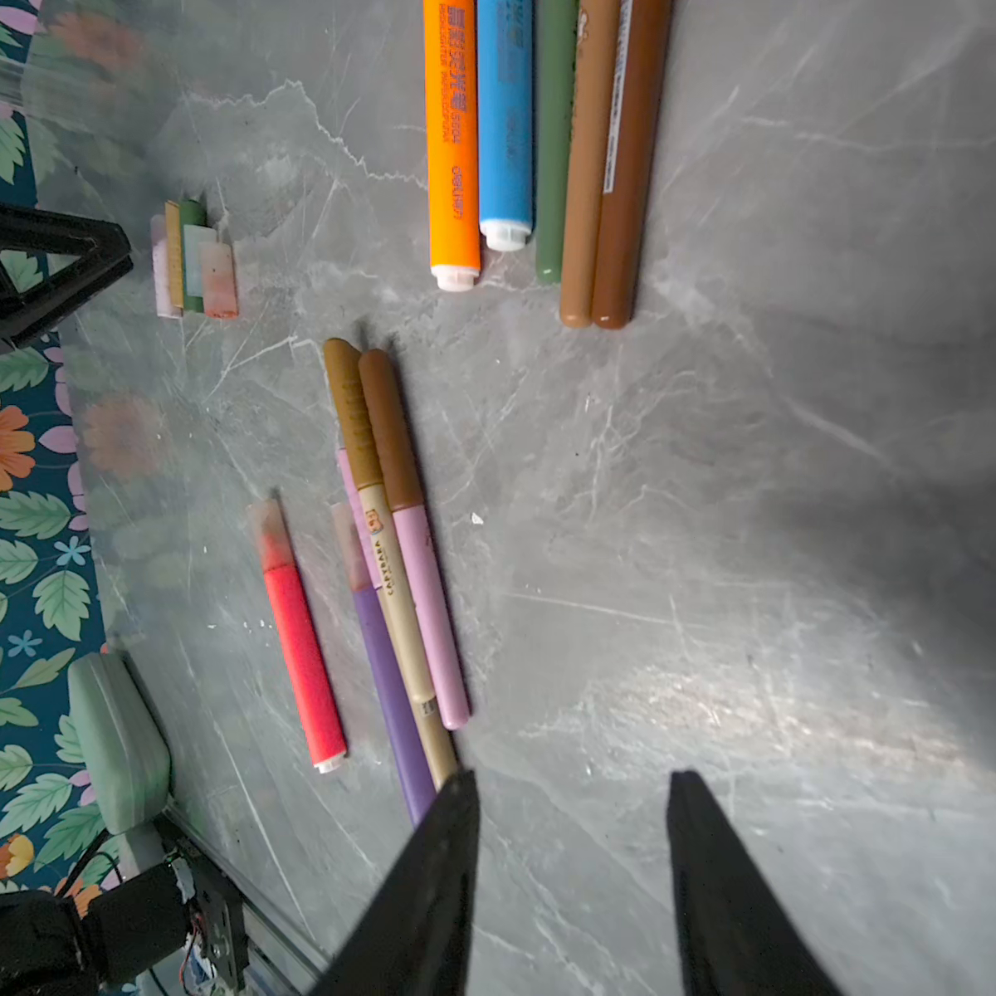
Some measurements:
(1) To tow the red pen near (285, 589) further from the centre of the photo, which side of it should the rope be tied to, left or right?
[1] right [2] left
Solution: [2]
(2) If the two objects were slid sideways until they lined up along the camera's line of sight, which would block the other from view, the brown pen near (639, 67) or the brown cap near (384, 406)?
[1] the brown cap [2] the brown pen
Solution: [2]
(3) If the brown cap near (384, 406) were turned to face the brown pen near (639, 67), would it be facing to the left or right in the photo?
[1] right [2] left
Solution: [1]
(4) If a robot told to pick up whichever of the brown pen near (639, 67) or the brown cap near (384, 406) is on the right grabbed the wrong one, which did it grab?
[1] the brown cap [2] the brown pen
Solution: [1]
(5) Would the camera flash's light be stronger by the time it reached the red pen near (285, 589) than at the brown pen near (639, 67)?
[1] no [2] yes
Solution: [1]
